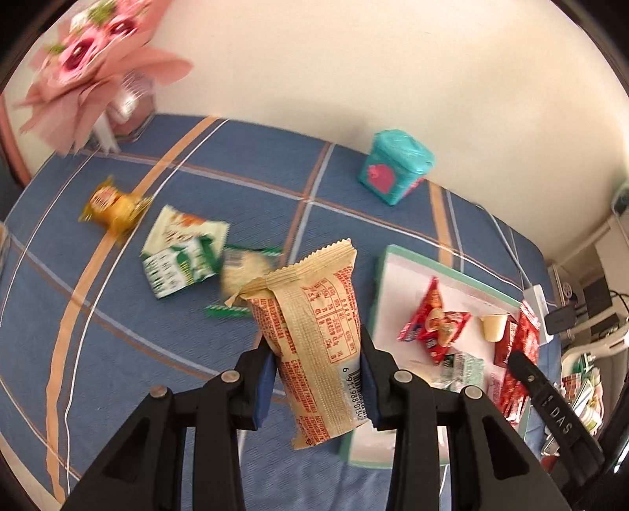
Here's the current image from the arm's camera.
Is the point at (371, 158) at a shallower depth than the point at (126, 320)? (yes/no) no
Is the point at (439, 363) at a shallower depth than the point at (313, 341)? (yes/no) no
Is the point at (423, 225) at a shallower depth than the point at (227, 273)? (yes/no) no
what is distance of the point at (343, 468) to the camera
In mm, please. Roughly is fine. 174
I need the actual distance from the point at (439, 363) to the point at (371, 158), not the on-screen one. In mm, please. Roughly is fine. 278
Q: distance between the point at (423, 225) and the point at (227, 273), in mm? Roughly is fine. 281
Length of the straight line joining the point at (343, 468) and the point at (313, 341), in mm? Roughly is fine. 182
